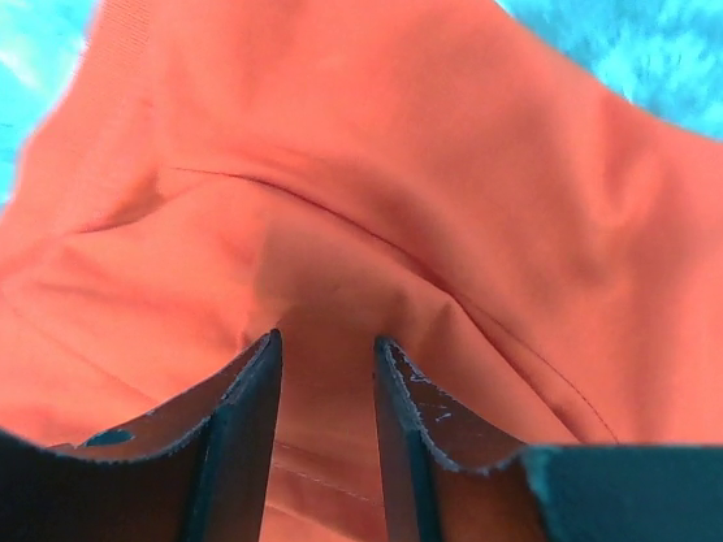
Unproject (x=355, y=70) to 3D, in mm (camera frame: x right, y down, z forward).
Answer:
(-2, -58, 149)

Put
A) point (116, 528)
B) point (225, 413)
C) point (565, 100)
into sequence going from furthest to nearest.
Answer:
point (565, 100) > point (225, 413) > point (116, 528)

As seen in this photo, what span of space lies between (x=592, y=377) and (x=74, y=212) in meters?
0.166

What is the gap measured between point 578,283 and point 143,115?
0.139 m

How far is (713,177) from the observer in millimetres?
149

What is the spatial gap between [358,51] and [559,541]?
0.143m

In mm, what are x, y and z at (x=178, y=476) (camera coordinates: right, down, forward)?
(-23, 26, 63)

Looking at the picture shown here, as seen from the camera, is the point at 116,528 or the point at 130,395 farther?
the point at 130,395

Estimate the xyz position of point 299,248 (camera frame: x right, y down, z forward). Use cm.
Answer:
(-1.8, -0.6, 14.7)

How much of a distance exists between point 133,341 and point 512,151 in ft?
0.411

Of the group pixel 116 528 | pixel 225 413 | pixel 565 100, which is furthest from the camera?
pixel 565 100

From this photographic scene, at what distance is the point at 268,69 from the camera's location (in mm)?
149

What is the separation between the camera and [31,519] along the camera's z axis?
3.9 cm

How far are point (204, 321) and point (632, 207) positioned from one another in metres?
0.130

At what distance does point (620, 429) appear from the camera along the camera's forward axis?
15.5 cm

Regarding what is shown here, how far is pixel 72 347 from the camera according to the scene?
151 millimetres

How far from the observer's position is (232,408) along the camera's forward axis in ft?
0.297

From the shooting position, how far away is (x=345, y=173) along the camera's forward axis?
0.148 metres

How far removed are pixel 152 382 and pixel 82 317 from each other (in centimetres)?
2.9

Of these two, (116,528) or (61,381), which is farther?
(61,381)

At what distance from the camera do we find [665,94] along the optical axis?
15.1 cm

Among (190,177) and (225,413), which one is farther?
(190,177)

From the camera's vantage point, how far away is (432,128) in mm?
149
